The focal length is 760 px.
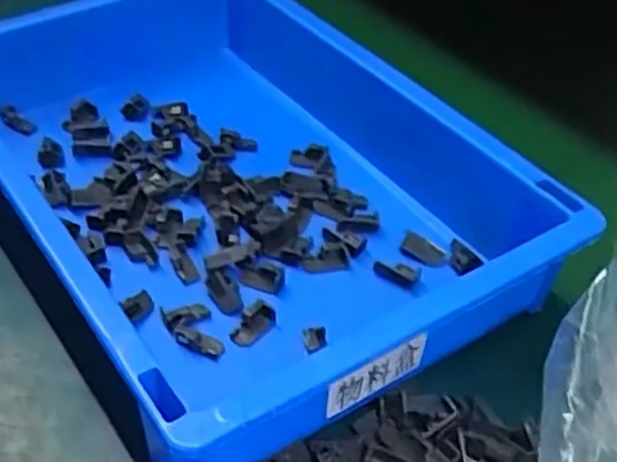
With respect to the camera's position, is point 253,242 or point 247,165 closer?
point 253,242

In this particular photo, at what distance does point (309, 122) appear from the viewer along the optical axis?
47.0 centimetres

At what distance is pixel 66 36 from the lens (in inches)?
17.96

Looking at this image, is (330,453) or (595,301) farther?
(330,453)

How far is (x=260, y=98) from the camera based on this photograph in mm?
514

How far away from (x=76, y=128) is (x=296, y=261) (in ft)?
0.541

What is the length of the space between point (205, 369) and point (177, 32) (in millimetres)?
260

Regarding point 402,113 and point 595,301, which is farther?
point 402,113

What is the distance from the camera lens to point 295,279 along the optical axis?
37.1cm

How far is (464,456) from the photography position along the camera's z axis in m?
0.307

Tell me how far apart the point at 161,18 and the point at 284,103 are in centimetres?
9.4

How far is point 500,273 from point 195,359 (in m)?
0.135

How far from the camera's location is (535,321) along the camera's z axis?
375 millimetres

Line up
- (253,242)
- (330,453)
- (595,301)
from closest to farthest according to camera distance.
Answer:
1. (595,301)
2. (330,453)
3. (253,242)

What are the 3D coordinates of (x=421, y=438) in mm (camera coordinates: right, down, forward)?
(47, 86, 313)

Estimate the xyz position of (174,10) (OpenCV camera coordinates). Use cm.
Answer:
(-8.5, -13.8, 49.2)

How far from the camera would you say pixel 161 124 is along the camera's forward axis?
1.486ft

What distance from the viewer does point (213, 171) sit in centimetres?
41.3

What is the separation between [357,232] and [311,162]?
0.196 feet

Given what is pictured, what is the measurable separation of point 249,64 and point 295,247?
189mm

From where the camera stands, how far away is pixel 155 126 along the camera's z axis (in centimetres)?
45.1

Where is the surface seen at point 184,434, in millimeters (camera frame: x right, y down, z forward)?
(-40, 66, 242)

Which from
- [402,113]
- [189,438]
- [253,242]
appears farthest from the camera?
[402,113]
